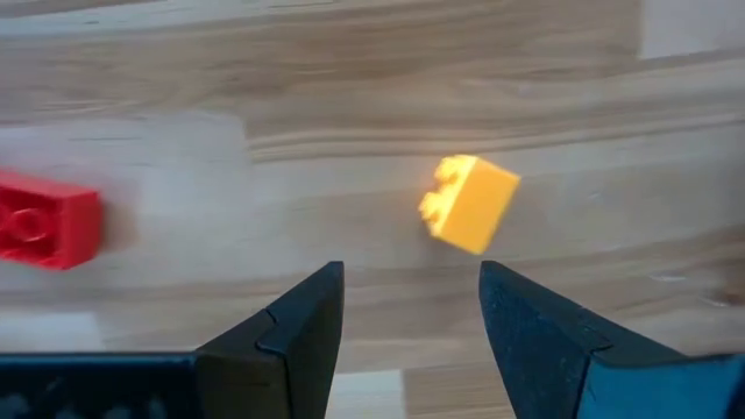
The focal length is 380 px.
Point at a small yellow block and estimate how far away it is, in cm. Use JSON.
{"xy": [468, 204], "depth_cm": 13.8}
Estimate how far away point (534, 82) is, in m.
0.159
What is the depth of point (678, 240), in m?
0.170
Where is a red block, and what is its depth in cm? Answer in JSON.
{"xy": [48, 227], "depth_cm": 15.2}
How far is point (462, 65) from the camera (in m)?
0.158
